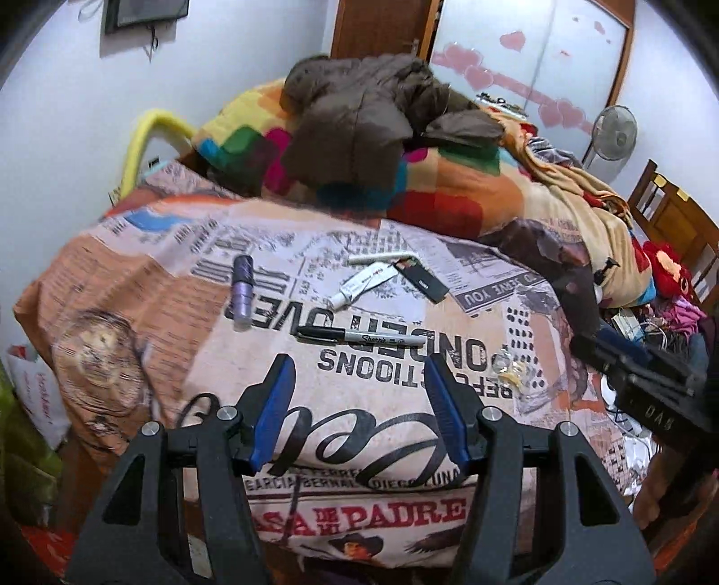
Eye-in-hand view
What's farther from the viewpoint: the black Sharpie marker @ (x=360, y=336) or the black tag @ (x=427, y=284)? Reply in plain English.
Out of the black Sharpie marker @ (x=360, y=336) and the black tag @ (x=427, y=284), the one further from the camera is the black tag.
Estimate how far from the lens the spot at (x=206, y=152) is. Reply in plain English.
From where the picture was taken, the spot at (x=206, y=152) is about 54.8 centimeters away.
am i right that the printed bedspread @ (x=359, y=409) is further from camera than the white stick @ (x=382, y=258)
no
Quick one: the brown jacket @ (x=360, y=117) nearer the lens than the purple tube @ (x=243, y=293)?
no
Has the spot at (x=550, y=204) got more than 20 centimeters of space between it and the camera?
yes
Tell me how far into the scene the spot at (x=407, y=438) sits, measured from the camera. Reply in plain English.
The camera sees the spot at (x=407, y=438) at a depth of 21.5 centimeters.
